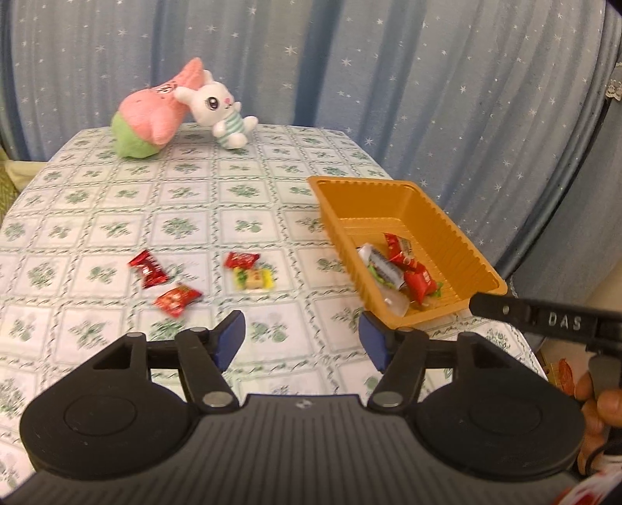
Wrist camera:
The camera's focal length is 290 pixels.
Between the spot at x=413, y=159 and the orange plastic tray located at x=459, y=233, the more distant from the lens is the spot at x=413, y=159.
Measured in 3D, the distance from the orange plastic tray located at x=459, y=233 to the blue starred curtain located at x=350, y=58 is 63.0 centimetres.
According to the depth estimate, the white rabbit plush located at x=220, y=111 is 53.0 centimetres from the camera.
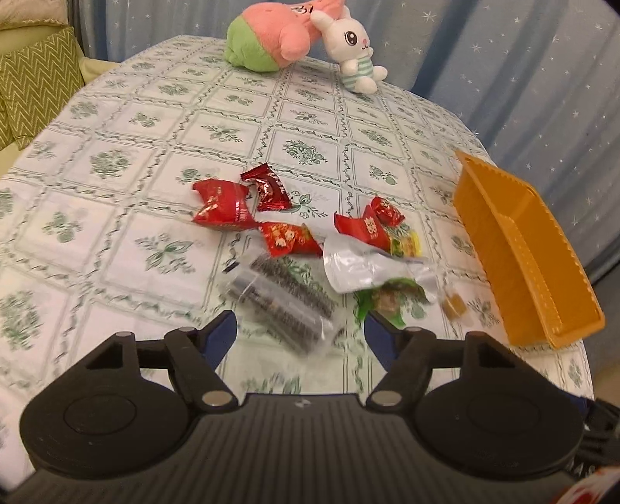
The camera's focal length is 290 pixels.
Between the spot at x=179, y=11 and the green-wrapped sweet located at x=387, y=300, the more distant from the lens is the spot at x=179, y=11.
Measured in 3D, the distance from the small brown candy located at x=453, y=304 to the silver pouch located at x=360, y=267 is 10.4 centimetres.
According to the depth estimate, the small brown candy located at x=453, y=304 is 23.5 centimetres from the camera.
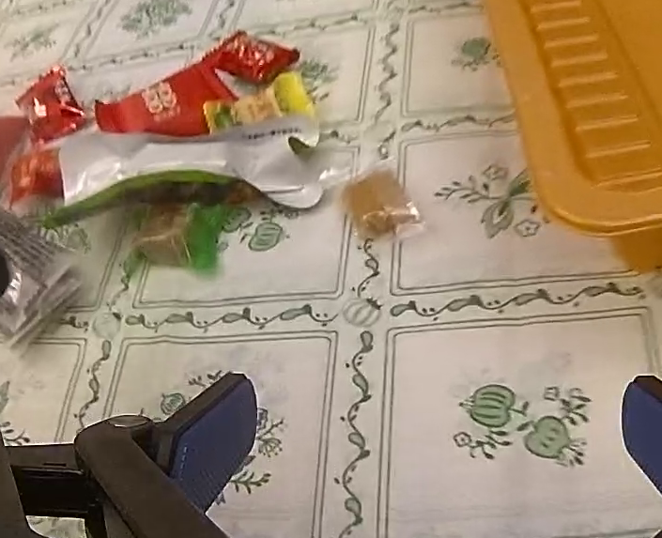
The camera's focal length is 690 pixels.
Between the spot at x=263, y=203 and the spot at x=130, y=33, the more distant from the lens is the spot at x=130, y=33.
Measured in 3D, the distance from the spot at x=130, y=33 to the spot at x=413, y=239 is 25.0 centimetres.
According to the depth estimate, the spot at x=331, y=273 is 25.0 centimetres from the camera.
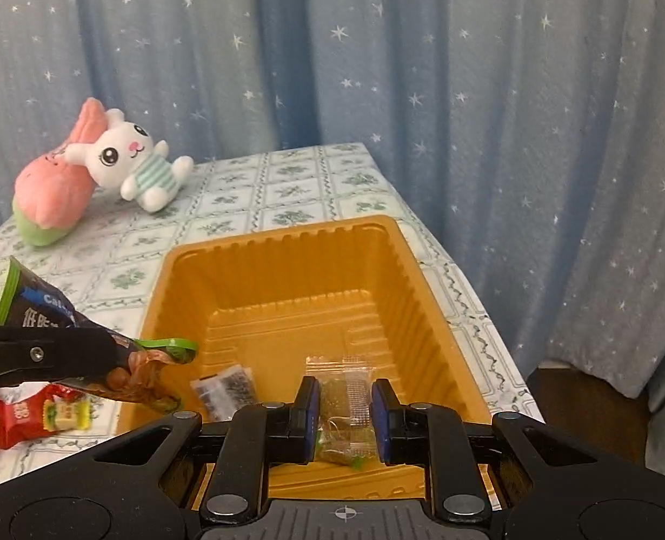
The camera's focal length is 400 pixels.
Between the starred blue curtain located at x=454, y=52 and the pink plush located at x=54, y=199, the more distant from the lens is the starred blue curtain.
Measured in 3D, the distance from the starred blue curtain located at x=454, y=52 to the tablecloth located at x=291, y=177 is 39.2 centimetres.
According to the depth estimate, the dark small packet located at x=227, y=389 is 27.6 centimetres from the camera.
